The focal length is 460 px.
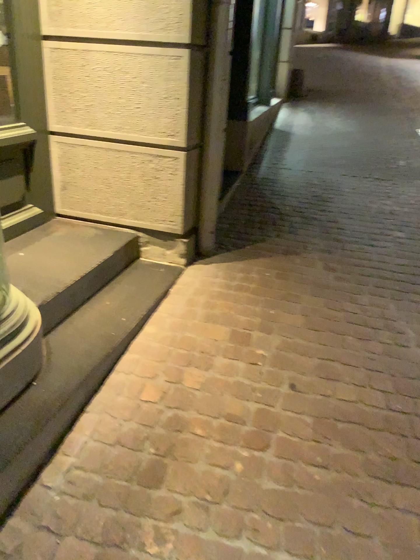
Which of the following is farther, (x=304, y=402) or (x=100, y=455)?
(x=304, y=402)

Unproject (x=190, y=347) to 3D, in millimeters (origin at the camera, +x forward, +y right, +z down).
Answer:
(2051, -83, 327)

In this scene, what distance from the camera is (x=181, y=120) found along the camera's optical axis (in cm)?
240

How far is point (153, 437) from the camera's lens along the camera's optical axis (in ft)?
5.26

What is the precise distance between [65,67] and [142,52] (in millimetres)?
448

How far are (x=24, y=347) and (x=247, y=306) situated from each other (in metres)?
1.13

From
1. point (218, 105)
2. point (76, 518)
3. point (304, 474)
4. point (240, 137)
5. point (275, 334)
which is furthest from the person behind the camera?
point (240, 137)

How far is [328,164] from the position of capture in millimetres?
4785

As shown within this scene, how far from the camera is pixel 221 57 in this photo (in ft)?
8.74

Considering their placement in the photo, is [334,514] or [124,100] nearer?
[334,514]

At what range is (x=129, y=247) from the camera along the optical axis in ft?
8.74

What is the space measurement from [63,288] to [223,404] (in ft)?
2.91

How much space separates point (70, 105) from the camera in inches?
99.3

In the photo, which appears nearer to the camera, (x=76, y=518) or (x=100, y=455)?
(x=76, y=518)

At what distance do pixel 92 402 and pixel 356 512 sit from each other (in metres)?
0.97

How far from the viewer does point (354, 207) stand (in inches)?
147

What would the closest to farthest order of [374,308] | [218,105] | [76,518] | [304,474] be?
[76,518] < [304,474] < [374,308] < [218,105]

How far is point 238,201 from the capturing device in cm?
367

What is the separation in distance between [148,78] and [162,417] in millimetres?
1658

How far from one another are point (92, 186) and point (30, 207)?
1.19ft

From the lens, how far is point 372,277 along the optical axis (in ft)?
8.85

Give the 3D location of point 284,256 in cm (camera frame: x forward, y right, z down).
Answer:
(288, 47, -11)

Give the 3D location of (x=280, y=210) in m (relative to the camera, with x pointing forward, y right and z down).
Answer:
(3.57, 0.55, -0.49)
